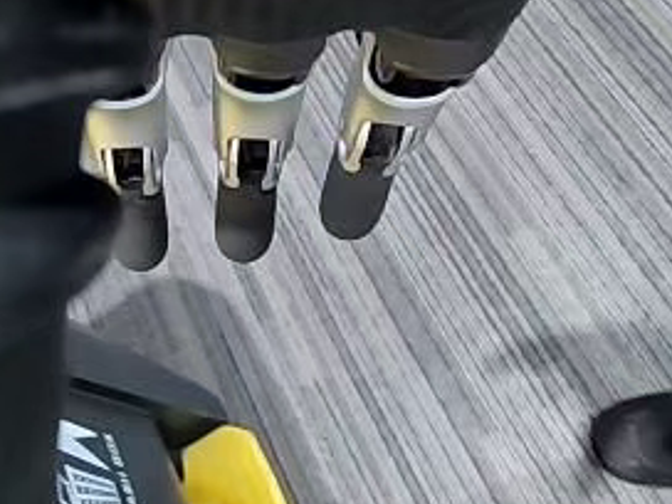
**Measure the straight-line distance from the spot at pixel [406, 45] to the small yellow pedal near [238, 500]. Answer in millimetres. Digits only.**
549

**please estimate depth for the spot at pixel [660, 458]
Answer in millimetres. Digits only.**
567

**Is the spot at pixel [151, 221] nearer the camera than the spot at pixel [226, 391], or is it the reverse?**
spot at pixel [151, 221]

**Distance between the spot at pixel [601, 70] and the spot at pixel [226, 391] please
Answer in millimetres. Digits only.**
426

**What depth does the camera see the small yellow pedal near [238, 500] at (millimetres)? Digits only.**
599

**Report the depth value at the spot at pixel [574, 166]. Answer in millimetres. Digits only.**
660

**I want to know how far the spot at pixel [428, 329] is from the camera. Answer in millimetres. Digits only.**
646

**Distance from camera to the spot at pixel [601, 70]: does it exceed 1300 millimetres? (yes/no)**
no

